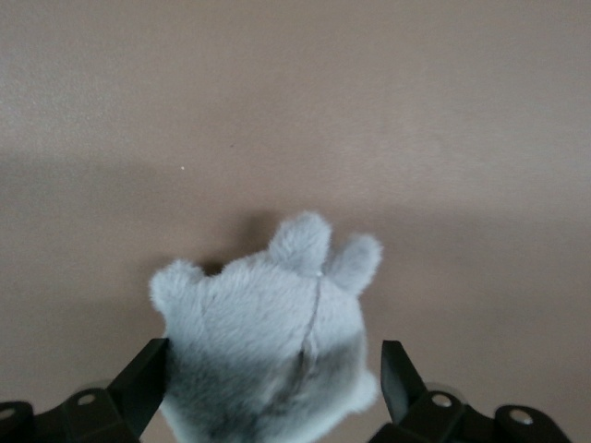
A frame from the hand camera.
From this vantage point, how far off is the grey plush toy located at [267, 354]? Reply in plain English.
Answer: Around 13.1cm.
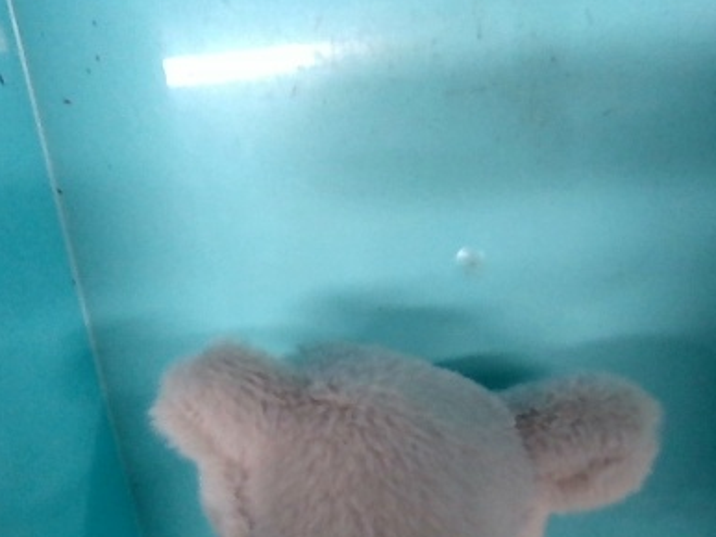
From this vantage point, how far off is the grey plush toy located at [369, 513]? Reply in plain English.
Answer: Around 13.3cm.
